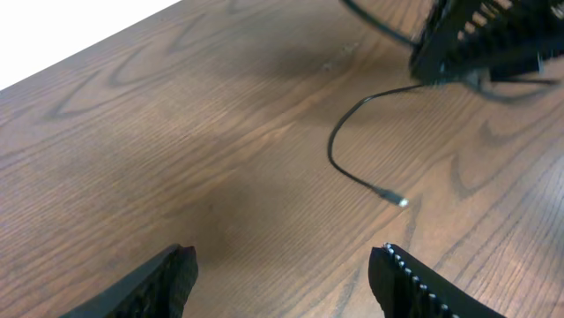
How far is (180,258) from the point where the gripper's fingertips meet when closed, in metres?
0.032

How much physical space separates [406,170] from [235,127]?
0.229 meters

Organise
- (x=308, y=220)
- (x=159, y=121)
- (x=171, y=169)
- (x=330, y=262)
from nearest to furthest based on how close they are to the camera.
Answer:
(x=330, y=262)
(x=308, y=220)
(x=171, y=169)
(x=159, y=121)

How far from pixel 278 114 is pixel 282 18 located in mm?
212

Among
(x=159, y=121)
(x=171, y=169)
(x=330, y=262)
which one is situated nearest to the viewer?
(x=330, y=262)

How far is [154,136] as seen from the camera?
38.5 centimetres

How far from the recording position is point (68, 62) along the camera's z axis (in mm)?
453

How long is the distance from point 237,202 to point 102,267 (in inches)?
6.21

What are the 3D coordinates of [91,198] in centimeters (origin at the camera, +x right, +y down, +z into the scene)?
(-23.3, 4.7, 34.3)

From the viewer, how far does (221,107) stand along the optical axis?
16.07 inches

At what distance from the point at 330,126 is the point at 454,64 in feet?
0.814

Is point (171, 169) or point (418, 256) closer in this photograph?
point (418, 256)

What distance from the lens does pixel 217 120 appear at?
0.397 meters

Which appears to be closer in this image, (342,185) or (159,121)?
(342,185)

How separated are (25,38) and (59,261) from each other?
12.89 inches

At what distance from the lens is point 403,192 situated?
34.4 cm

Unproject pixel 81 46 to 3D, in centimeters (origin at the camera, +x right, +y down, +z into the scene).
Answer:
(-33.2, -18.5, 46.4)

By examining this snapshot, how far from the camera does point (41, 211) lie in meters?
0.335

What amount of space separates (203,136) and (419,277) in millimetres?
351

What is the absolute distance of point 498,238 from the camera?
0.318m

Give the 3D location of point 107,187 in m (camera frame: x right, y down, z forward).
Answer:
(-0.217, 0.035, 0.350)

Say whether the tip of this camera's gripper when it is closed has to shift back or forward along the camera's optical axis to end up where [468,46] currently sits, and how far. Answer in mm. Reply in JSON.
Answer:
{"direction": "forward", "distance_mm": 45}

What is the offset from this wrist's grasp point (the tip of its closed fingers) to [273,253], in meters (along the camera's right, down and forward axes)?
(-0.011, 0.068, 0.216)

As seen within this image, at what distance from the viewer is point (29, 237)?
0.321 meters

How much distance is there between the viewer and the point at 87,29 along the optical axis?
1.490ft

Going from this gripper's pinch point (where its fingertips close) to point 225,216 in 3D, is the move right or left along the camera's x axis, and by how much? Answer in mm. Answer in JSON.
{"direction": "left", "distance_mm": 67}

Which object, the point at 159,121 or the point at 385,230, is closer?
the point at 385,230
